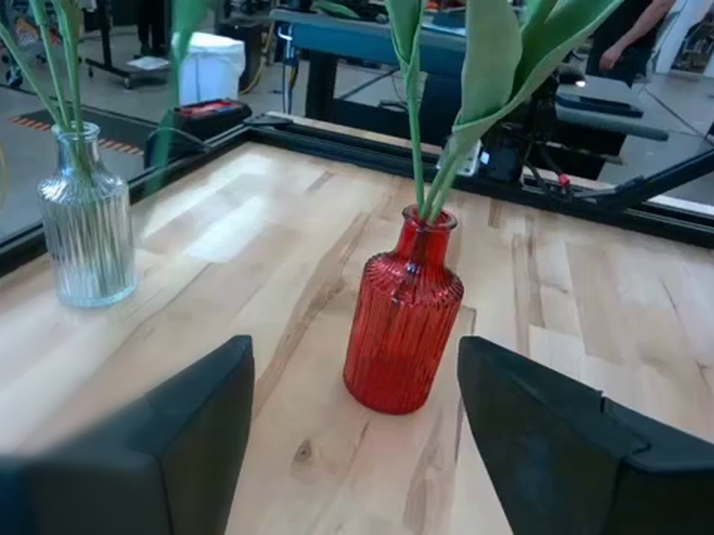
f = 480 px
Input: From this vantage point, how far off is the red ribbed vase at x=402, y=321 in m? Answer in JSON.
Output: {"estimate_m": 0.270}
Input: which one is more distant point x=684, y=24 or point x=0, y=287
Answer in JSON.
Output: {"estimate": "point x=684, y=24"}
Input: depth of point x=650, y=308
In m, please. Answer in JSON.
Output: {"estimate_m": 0.479}
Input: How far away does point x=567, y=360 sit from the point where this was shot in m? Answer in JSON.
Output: {"estimate_m": 0.389}
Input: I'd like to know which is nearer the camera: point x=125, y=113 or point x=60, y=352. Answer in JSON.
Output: {"estimate": "point x=60, y=352"}
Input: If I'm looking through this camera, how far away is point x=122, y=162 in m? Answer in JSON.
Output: {"estimate_m": 2.654}
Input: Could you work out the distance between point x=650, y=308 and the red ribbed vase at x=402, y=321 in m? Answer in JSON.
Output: {"estimate_m": 0.328}
